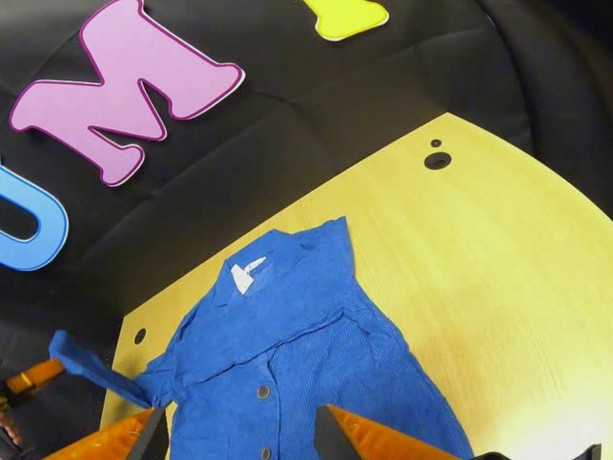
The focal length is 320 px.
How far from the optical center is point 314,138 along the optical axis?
0.61 meters

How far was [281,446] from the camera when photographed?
1.083 feet

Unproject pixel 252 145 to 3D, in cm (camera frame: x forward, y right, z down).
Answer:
(58.8, -9.5, -18.7)

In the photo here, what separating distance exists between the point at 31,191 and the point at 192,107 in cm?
40.2

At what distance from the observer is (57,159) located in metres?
0.46

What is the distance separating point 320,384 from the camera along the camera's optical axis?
14.79 inches

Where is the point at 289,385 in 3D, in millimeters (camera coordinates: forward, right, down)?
(399, -13, 248)

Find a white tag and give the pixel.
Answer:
(243, 276)

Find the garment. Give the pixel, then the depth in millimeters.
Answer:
(278, 364), 436 millimeters

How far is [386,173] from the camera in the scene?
0.62 meters

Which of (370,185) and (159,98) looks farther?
(370,185)

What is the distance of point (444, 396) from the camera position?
29.1cm

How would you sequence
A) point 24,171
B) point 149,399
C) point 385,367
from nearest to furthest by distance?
point 385,367
point 24,171
point 149,399

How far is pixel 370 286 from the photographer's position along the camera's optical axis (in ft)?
1.53

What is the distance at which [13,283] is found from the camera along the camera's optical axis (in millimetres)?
597

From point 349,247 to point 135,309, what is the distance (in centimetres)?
73.2

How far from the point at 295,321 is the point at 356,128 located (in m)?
0.44

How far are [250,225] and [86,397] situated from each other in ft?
2.60

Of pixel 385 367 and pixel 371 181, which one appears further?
pixel 371 181
